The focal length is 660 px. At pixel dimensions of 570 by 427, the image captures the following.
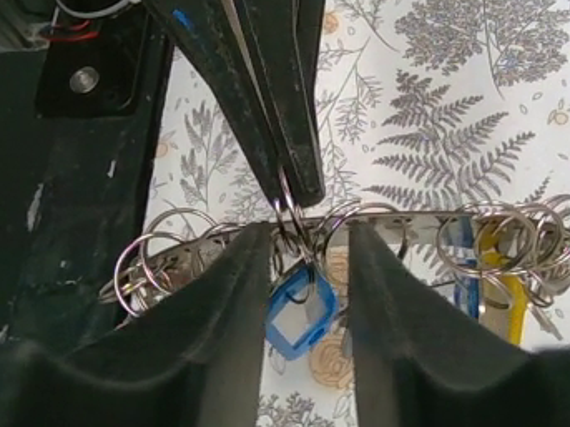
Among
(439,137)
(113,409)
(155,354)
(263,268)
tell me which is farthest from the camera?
(439,137)

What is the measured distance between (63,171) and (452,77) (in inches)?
9.77

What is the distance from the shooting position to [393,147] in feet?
1.239

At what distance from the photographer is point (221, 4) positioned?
12.6 centimetres

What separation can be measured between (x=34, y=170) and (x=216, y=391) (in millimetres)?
380

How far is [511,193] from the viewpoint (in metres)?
0.354

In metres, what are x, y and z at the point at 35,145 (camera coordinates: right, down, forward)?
(-0.161, -0.044, 0.425)

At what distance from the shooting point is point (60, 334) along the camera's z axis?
373 millimetres

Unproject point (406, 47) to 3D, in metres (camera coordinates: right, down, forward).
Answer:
(0.077, -0.105, 0.402)

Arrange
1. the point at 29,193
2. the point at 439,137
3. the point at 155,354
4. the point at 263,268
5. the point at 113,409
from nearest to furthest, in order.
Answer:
the point at 113,409
the point at 155,354
the point at 263,268
the point at 439,137
the point at 29,193

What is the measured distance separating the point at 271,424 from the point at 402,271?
0.797ft

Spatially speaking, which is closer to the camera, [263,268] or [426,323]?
[426,323]

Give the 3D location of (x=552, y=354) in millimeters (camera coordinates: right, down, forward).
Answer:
(14, 7, 34)

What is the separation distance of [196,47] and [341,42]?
298mm

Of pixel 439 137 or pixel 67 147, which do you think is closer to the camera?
pixel 439 137

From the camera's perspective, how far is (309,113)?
0.140 m

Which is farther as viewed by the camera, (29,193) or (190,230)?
(29,193)

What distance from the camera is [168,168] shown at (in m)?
0.399

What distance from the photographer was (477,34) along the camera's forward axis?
0.396m

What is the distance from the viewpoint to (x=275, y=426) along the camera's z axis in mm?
333

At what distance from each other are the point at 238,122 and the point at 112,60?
0.323 m

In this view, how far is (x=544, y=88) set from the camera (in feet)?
1.226

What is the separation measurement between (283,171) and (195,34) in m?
0.037
